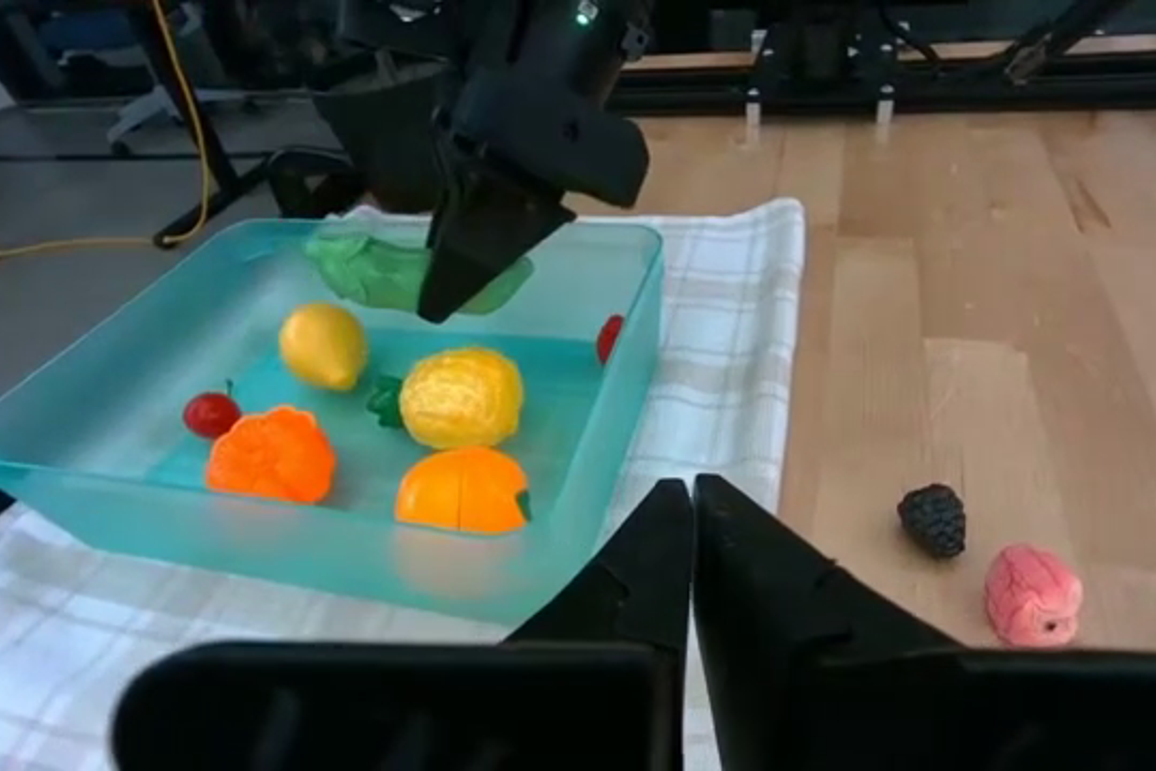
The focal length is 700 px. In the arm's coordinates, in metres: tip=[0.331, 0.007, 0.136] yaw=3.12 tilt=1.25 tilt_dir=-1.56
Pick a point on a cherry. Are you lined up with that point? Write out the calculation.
Cherry: at (215, 410)
Going straight down, the gripper lands: below the image
Error right in the image ~ -0.228 m
Error up in the image ~ 0.187 m
Image right, in the arm's axes = (cos(yaw), sin(yaw)) = (cos(3.12), sin(3.12)) = (-1.000, 0.022)
Image up, in the arm's axes = (-sin(yaw), cos(yaw)) = (-0.022, -1.000)
Move = error right * image right + error up * image up = -0.228 * (-1.000, 0.022) + 0.187 * (-0.022, -1.000) = (0.224, -0.192) m
New position = tip + move = (0.331, 0.007) + (0.224, -0.192) = (0.555, -0.185) m
Length of the move = sqrt(0.224**2 + (-0.192)**2) = 0.295 m
Lined up (within 0.02 m)? 0.295 >= 0.02, so no
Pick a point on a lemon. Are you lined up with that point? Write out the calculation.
Lemon: at (324, 345)
Going straight down, the gripper lands: below the image
Error right in the image ~ -0.175 m
Error up in the image ~ 0.212 m
Image right, in the arm's axes = (cos(yaw), sin(yaw)) = (cos(3.12), sin(3.12)) = (-1.000, 0.022)
Image up, in the arm's axes = (-sin(yaw), cos(yaw)) = (-0.022, -1.000)
Move = error right * image right + error up * image up = -0.175 * (-1.000, 0.022) + 0.212 * (-0.022, -1.000) = (0.170, -0.216) m
New position = tip + move = (0.331, 0.007) + (0.170, -0.216) = (0.501, -0.209) m
Length of the move = sqrt(0.170**2 + (-0.216)**2) = 0.275 m
Lined up (within 0.02 m)? 0.275 >= 0.02, so no
